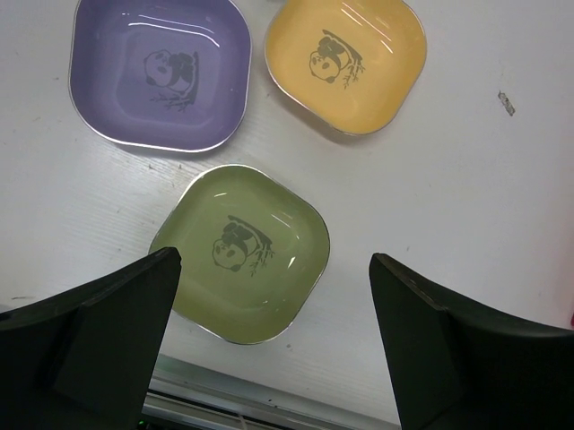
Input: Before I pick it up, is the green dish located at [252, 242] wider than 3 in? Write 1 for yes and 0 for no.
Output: 1
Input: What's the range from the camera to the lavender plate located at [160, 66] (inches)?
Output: That's 12.6 in.
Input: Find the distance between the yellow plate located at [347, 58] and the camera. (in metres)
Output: Approximately 0.358 m.
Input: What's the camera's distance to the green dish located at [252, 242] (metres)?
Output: It's 0.344 m away.
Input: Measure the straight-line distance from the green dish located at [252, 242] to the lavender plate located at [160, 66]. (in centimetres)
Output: Approximately 18.4 cm.
